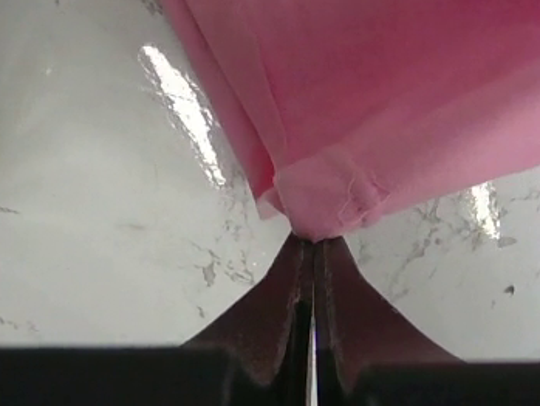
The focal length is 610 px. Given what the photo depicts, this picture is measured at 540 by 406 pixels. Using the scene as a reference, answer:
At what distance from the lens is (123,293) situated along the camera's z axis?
26.2cm

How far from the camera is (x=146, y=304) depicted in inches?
10.55

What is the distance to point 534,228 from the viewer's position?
288 mm

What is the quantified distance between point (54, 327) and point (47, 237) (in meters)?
0.05

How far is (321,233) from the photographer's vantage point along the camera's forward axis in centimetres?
13.5

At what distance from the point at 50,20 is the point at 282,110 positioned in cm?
8.4

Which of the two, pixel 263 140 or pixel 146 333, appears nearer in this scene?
pixel 263 140

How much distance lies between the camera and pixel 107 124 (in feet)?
0.72

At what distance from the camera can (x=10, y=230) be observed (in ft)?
0.77

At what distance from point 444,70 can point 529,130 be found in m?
0.04

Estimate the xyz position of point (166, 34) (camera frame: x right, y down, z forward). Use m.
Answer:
(-0.035, -0.057, 0.204)

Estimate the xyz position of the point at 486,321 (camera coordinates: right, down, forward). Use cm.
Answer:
(11.5, 6.3, 31.9)

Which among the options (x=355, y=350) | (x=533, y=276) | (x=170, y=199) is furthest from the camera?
(x=533, y=276)

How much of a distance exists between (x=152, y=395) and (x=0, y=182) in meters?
0.21

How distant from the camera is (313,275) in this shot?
0.11 m

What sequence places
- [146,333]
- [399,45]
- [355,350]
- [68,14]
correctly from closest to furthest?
[355,350] < [68,14] < [399,45] < [146,333]

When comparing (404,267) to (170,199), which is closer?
(170,199)

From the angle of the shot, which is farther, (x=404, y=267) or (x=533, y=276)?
(x=533, y=276)

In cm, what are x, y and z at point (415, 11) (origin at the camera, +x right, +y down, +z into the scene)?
(5.3, -6.9, 21.3)

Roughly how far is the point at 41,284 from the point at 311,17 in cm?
14.9

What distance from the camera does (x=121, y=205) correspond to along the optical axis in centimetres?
23.8

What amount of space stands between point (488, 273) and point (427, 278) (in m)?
0.03

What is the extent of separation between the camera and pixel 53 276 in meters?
0.25
